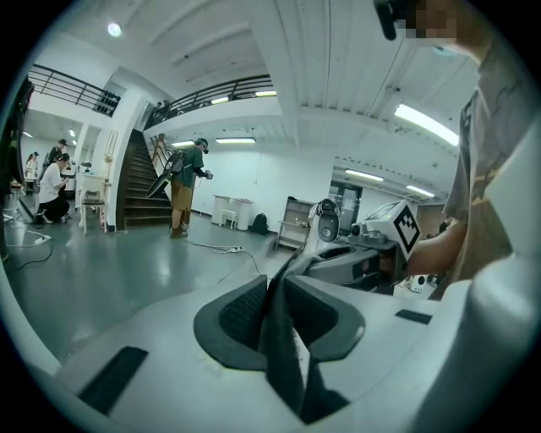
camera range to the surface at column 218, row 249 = 1.712 metres
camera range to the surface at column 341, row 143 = 2.629 metres
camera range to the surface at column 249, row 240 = 2.436 metres
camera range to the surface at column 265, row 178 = 3.289 metres
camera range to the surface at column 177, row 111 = 2.859 metres
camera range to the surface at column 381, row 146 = 2.148 metres
